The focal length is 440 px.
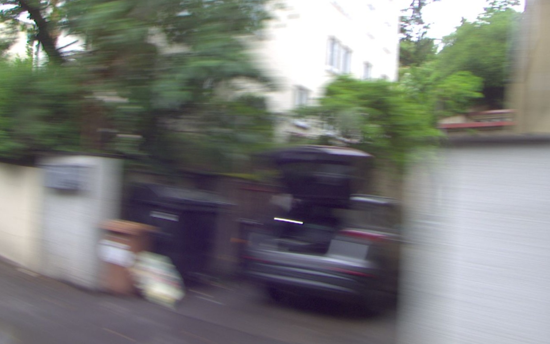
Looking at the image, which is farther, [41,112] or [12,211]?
[12,211]

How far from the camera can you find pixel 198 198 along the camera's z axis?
20.6 ft

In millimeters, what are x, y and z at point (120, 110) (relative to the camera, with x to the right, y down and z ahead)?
(-2051, -784, 5757)

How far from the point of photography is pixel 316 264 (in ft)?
17.2

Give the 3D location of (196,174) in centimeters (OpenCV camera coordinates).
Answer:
(-137, 4, 761)

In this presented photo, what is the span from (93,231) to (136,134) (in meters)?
2.11

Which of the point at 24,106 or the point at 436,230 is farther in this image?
the point at 24,106

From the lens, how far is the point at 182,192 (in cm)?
630

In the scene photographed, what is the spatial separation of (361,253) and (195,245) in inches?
90.9

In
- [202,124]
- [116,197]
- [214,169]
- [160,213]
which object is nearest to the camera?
[160,213]

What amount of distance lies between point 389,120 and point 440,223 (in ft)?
30.8

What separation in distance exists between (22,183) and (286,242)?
3.80 meters

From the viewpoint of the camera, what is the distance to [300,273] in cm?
526

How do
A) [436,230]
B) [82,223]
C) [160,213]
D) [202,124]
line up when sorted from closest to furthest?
1. [436,230]
2. [82,223]
3. [160,213]
4. [202,124]

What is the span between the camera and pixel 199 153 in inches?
339

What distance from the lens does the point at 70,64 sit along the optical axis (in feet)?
21.3

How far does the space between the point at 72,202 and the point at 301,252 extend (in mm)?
3046

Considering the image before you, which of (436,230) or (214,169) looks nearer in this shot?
(436,230)

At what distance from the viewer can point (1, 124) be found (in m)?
5.75

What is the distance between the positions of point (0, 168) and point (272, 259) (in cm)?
435

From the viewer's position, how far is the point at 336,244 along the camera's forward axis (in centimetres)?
577

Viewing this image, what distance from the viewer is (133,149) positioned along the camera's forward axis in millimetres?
6077

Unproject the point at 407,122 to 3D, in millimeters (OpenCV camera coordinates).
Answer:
(3781, -1348, 13113)
